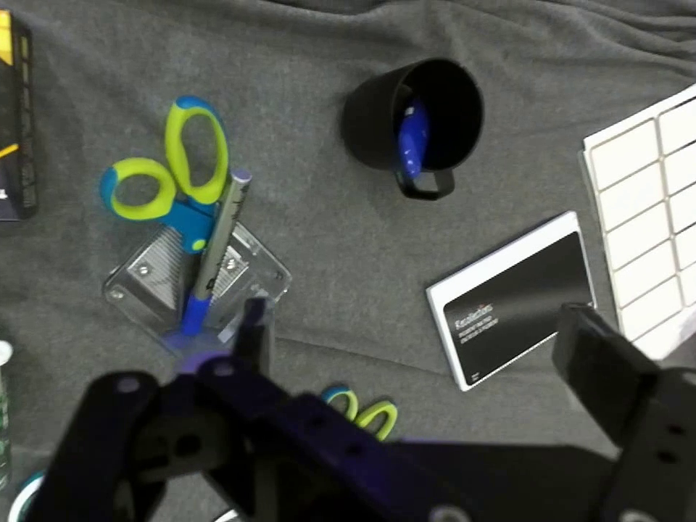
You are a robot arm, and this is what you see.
> how far is the surface at (492, 255) from the surface at (605, 64) in real life
Answer in a sentence.
A string stretched from the surface at (605, 64) to the surface at (492, 255) would measure 0.241 m.
> I need the actual distance from the surface at (326, 142) to the surface at (676, 348), not the on-screen one. Answer in a sentence.
The surface at (326, 142) and the surface at (676, 348) are 0.565 m apart.
> Compute the depth of the surface at (605, 64) in camera coordinates. Answer in a sentence.
Seen from the camera, the surface at (605, 64) lies at a depth of 0.591 m.
> Is the surface at (145, 455) farther from the camera than the surface at (492, 255)? (Y/N)
N
> What's the camera depth reading for the surface at (581, 32)? Answer in a sentence.
Along the camera's viewing axis, the surface at (581, 32) is 0.547 m out.
